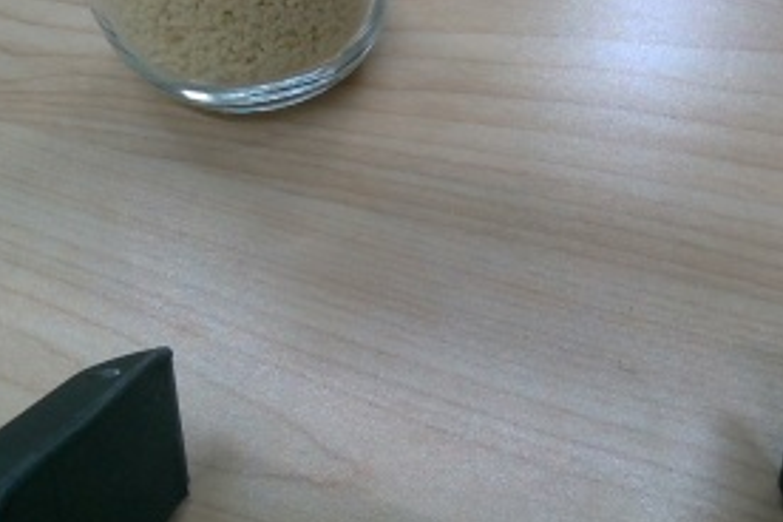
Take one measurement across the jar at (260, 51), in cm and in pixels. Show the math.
Physical span ≈ 4.6 cm
Edge pixels: (120, 51), (367, 51)
Apparent span = 367 − 120 = 247 px
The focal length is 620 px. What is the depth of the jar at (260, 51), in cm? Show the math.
Depth = focal length × physical span ÷ apparent span = 620 × 4.6 ÷ 247 = 11.5 cm
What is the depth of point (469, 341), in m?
0.107
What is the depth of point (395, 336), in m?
0.107
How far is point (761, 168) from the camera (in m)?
0.124
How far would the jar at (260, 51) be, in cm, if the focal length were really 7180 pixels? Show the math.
Depth = focal length × physical span ÷ apparent span = 7180 × 4.6 ÷ 247 = 133.7 cm
